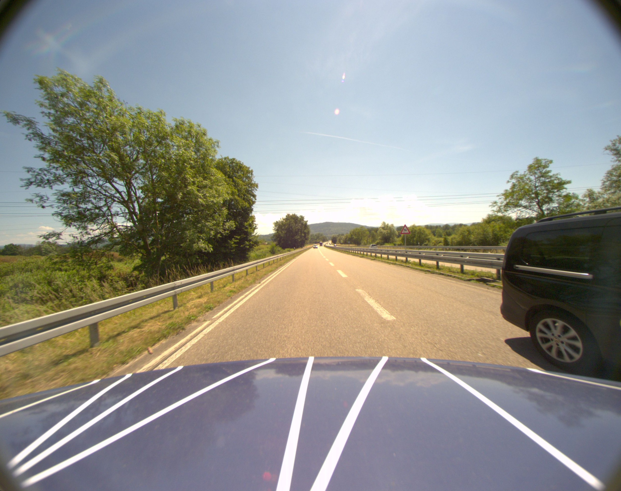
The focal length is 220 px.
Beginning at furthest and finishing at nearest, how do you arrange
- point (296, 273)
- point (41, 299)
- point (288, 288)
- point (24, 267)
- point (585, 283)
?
1. point (24, 267)
2. point (41, 299)
3. point (296, 273)
4. point (288, 288)
5. point (585, 283)

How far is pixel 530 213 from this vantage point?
96.6 ft

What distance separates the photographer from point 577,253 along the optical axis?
9.73 feet

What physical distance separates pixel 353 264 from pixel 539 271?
15.2 meters

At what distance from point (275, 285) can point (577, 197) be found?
35.1 metres

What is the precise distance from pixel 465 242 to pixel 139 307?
6.48 metres

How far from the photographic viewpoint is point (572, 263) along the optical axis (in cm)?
335

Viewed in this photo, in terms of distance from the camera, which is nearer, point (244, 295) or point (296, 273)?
point (244, 295)

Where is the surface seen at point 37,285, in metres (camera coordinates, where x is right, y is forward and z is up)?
(-18.72, 14.91, -2.58)

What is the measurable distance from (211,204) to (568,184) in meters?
37.6

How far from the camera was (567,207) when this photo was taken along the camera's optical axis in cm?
2373

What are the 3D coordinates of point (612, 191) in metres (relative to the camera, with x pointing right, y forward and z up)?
(29.65, 21.48, 5.52)

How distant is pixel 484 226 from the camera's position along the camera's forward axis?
118 ft

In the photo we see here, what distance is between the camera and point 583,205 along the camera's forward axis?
71.9ft

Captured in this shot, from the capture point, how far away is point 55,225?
29.0 feet

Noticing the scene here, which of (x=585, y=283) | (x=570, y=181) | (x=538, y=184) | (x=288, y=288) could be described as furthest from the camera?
(x=538, y=184)

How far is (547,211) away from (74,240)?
1757 inches

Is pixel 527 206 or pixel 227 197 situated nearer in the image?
pixel 227 197

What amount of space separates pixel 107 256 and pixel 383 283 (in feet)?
37.9

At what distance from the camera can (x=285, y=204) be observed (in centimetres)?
3676

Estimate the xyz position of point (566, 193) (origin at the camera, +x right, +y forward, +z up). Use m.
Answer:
(33.29, 28.52, 7.16)

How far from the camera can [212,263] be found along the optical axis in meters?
17.2

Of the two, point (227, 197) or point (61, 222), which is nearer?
point (61, 222)
